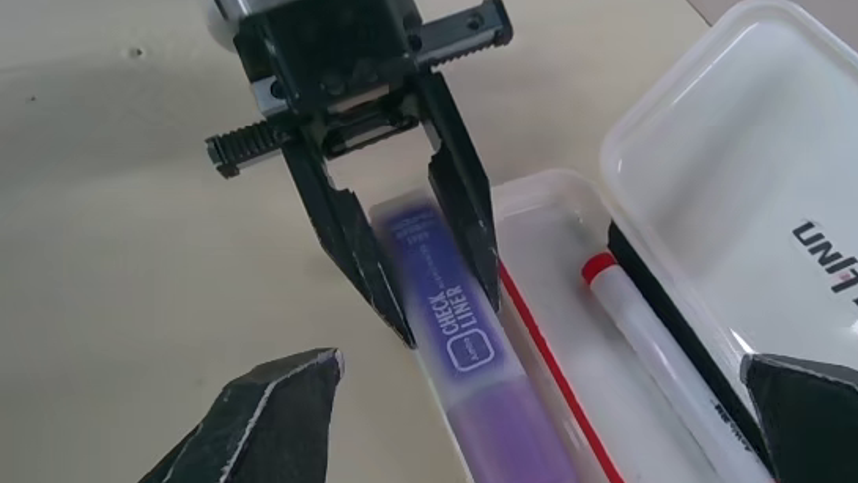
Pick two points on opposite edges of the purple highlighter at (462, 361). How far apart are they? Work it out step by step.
Physical span ≈ 2.5 cm
Endpoints: (430, 376), (509, 340)
Apparent span = √((509 - 430)² + (376 - 340)²) = 87 px
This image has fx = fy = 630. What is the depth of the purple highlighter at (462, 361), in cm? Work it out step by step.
Depth = focal length · physical span / apparent span = 630 · 2.5 / 87 = 18.1 cm
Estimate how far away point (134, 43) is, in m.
0.313
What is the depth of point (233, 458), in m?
0.065
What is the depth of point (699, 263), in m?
0.221
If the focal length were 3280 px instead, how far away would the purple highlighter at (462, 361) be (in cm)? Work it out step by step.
Depth = focal length · physical span / apparent span = 3280 · 2.5 / 87 = 94.3 cm
